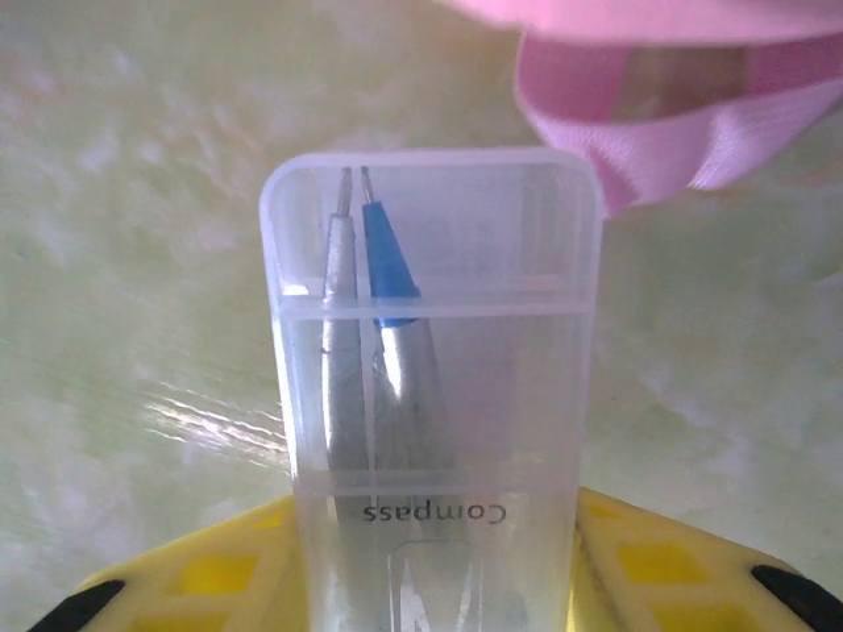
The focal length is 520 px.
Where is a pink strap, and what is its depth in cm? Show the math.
Location: (646, 161)
Edges: (534, 125), (809, 125)
Size in the image = 809 - 534 = 275 px
Real size ~ 6.7 cm
Depth = focal length * real size / size in the image = 520 * 6.7 / 275 = 12.7 cm
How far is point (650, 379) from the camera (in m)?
0.135
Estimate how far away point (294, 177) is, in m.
0.070
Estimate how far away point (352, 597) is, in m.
0.077
